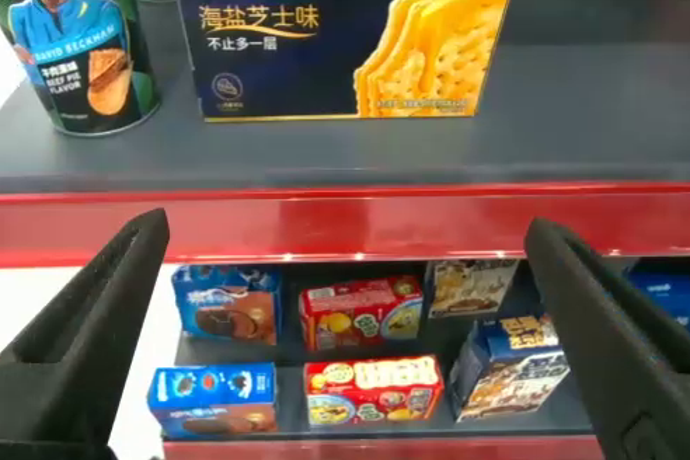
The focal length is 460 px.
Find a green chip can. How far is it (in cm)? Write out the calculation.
Pixel: (86, 61)
Endpoints: (26, 71), (144, 40)
Apparent size = sqrt((144 - 26)^2 + (71 - 40)^2) = 122 px
True size ≈ 6.6 cm
Distance = focal length * true size / apparent size = 460 * 6.6 / 122 = 24.9 cm
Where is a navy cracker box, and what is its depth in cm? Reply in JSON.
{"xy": [344, 53], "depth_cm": 25.8}
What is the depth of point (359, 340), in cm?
63.7
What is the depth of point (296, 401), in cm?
58.0
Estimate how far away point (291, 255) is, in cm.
26.1
